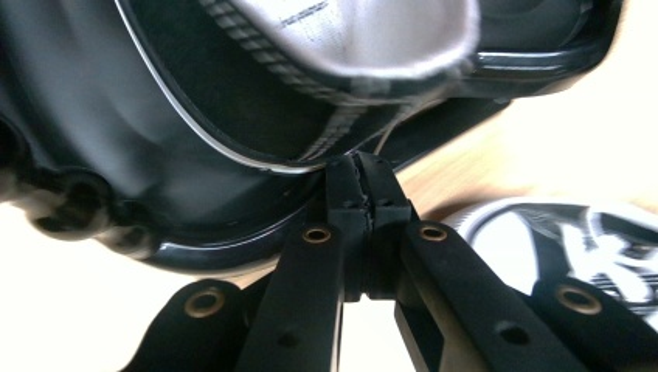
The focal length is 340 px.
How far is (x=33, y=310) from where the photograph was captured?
190 millimetres

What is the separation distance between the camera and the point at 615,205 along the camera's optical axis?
0.660ft

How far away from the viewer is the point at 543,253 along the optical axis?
19.8cm

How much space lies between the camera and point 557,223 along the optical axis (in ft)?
0.670

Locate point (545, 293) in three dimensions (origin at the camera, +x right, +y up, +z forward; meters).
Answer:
(0.040, -0.020, 0.061)

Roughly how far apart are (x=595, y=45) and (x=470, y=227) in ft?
0.364

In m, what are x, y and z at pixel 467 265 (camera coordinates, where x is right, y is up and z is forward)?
(0.028, -0.016, 0.067)

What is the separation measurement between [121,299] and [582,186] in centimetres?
34.3

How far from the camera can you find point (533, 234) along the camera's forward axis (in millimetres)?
203

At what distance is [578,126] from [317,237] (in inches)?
12.10

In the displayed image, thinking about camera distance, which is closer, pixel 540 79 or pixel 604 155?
pixel 540 79

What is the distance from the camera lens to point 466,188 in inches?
9.98

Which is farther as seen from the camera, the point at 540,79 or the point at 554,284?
the point at 540,79

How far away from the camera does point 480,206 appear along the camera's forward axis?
21.2 centimetres

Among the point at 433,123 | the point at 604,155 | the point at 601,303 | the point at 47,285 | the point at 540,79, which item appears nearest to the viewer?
the point at 601,303

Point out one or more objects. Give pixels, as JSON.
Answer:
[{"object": "rack", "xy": [101, 103]}]

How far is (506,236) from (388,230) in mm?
147

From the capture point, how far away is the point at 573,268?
0.625 ft
